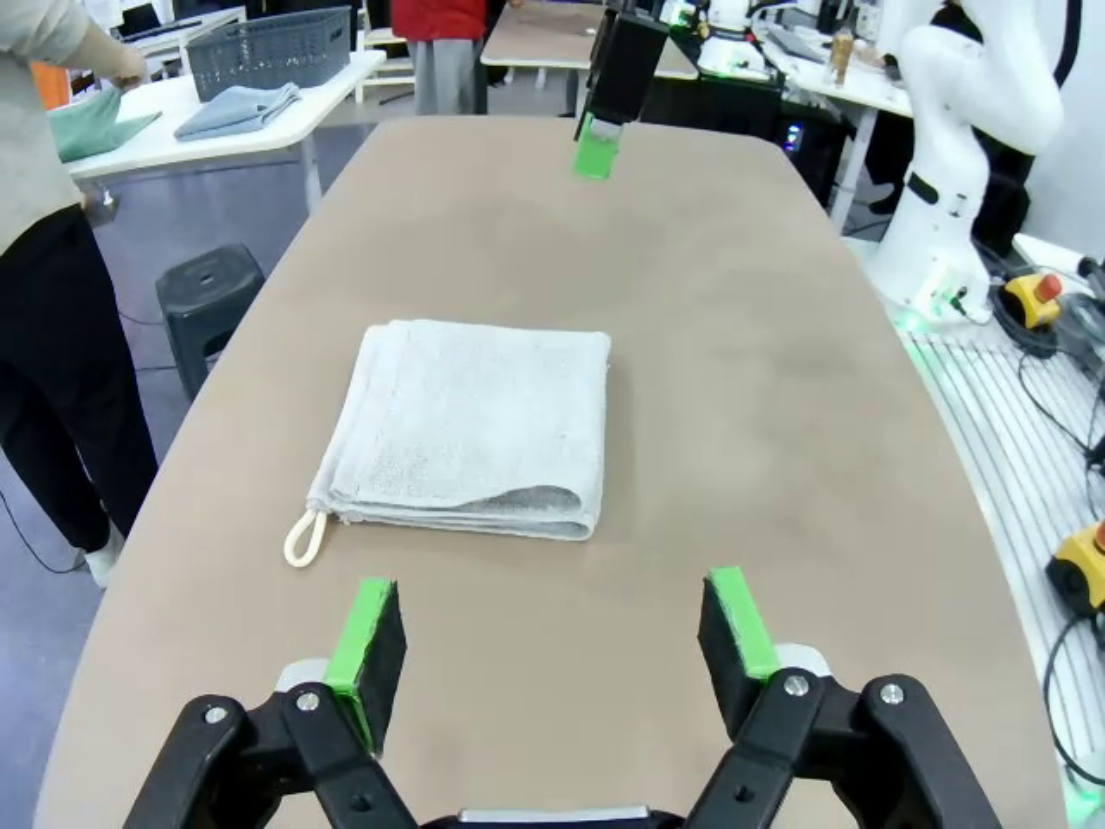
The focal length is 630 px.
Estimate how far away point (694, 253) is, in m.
0.596
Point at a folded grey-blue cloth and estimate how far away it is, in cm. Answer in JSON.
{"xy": [233, 107], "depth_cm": 81.7}
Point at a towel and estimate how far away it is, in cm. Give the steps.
Position in the image: (475, 423)
Edge pixels: (330, 442), (603, 456)
Apparent size = √((603 − 330)² + (456 − 442)²) = 273 px
Physical size ≈ 18.1 cm
Distance = focal length × physical size ÷ apparent size = 630 × 18.1 ÷ 273 = 41.8 cm
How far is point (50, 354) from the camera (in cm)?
65.5
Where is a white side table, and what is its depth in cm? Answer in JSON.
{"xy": [325, 102], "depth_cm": 94.7}
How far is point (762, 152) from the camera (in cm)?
81.3
